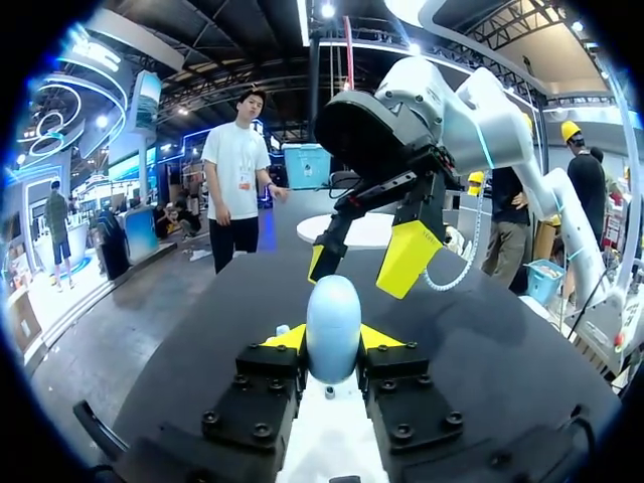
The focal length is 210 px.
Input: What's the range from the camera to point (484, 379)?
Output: approximately 16.5 centimetres
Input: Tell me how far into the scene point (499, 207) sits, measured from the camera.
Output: approximately 120.3 centimetres
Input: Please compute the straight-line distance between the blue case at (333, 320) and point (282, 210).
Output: approximately 128.7 centimetres
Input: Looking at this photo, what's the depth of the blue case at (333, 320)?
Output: approximately 8.5 centimetres
